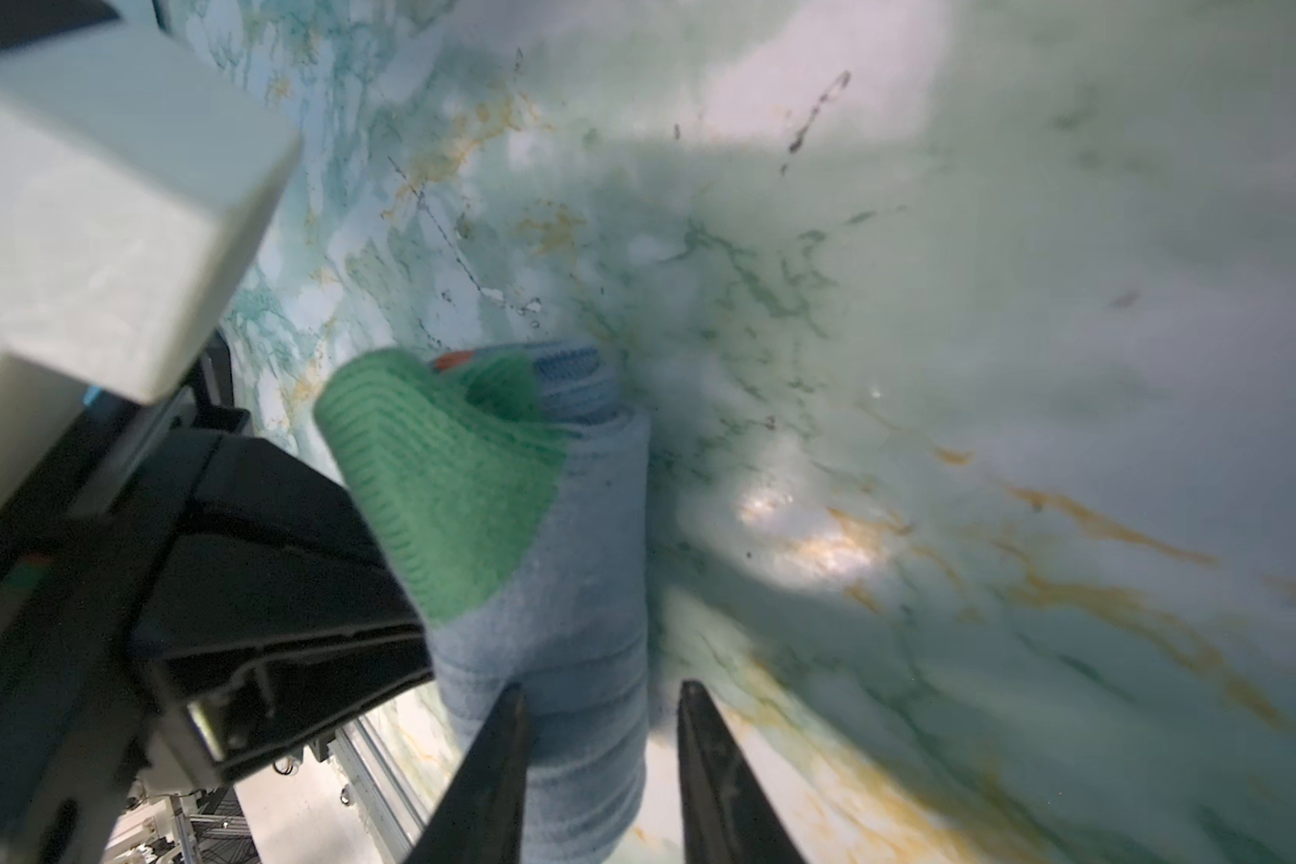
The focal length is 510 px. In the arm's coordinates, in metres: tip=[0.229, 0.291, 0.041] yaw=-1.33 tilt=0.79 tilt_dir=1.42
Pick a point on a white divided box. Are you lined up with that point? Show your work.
White divided box: at (112, 168)
Where the gripper would land if lowered vertically: (590, 712)
Offset right in the picture ~ -0.011 m
Offset up in the picture ~ 0.080 m
Picture right, in the arm's axes = (cos(yaw), sin(yaw)) = (cos(-1.33), sin(-1.33)) = (0.238, -0.971)
Picture up, in the arm's axes = (-sin(yaw), cos(yaw)) = (0.971, 0.238)
Move = offset right * picture right + offset up * picture up = -0.011 * (0.238, -0.971) + 0.080 * (0.971, 0.238) = (0.075, 0.030) m
New position = tip + move = (0.229, 0.291) + (0.075, 0.030) = (0.304, 0.321) m
Length of the move = sqrt(0.075**2 + 0.030**2) = 0.081 m
Lined up (within 0.02 m)? 0.081 >= 0.02, so no
